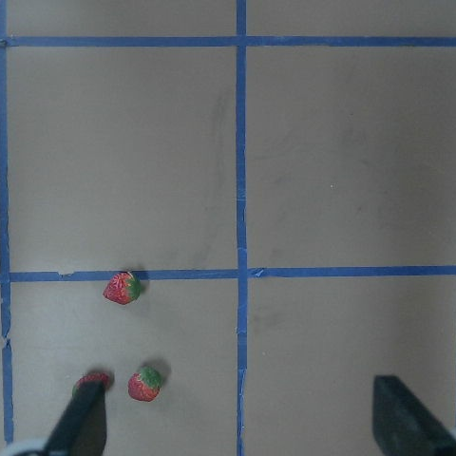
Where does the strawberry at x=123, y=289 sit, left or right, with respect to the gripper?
Left

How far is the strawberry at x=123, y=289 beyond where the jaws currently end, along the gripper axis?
26.8 cm

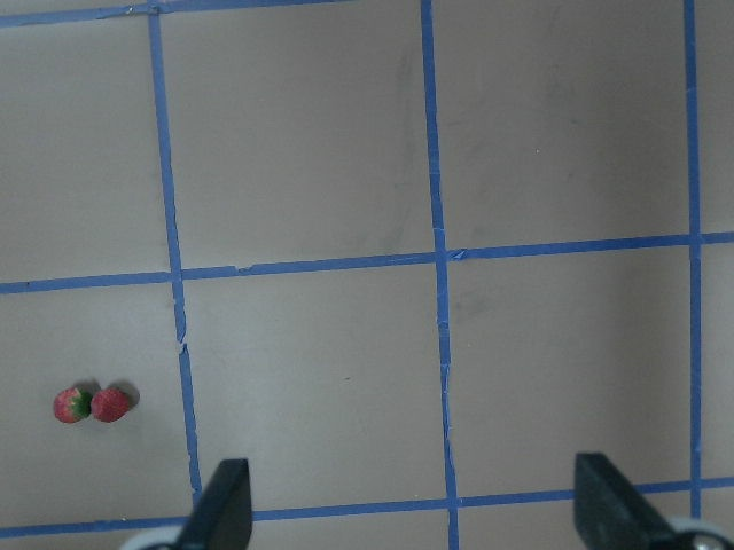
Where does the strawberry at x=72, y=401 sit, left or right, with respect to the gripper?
Left

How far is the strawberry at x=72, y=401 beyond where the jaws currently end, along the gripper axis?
30.3 cm

